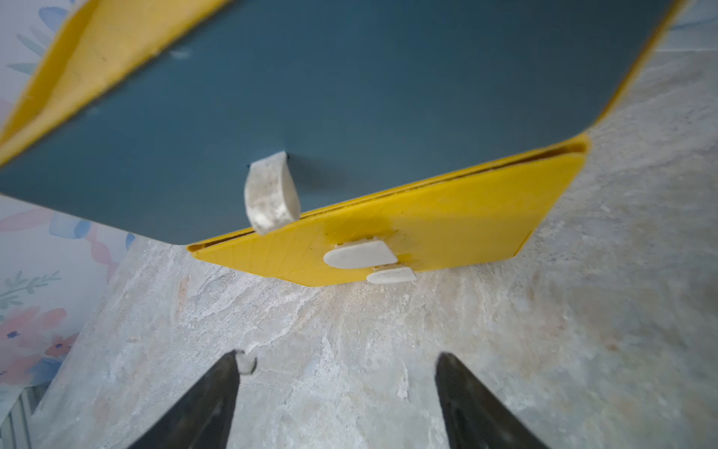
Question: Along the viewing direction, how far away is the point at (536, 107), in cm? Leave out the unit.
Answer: 6

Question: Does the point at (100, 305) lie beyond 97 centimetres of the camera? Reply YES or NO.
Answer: NO

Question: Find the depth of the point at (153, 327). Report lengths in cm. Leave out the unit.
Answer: 36

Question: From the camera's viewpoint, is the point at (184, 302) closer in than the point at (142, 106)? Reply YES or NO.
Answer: NO

